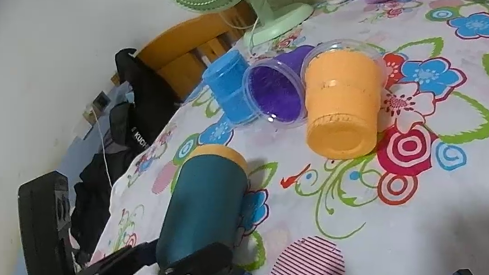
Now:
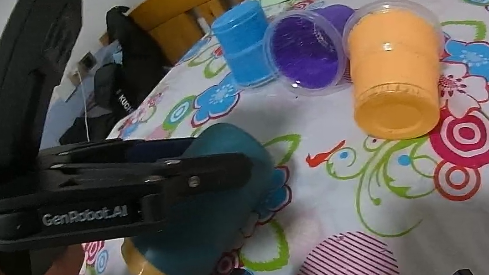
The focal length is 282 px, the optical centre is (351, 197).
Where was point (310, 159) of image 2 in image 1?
[283, 182]
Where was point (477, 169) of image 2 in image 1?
[416, 176]
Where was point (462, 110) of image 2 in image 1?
[407, 126]
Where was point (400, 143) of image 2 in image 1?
[353, 161]
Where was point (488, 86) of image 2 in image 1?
[435, 100]
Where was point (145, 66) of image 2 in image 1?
[156, 104]
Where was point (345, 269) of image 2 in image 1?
[304, 266]
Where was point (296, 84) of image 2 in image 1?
[272, 119]
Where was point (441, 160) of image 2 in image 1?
[384, 172]
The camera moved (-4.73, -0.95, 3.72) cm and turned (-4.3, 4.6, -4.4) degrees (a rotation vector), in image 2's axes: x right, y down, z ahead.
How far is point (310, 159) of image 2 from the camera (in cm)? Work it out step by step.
Match in image 1: (283, 182)
Lens distortion: small
Corrected for the turn = (283, 182) rotated by (4.3, -4.6, 4.4) degrees = (260, 154)
Disparity in x = 260 − 310 = -50 px
Pixels from centre = 260 − 351 = -91 px
Depth = (focal length × move right − pixels from centre × move ahead) / disparity = (282 × (-4.73) − (-91) × 3.72) / (-50) = (-1333.86 − (-338.52)) / (-50) = -995.34 / (-50) = 19.9 cm
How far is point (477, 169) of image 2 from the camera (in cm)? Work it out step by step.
Match in image 1: (416, 176)
Lens distortion: too large to triangulate
Depth by eye ≈ 16.5 cm
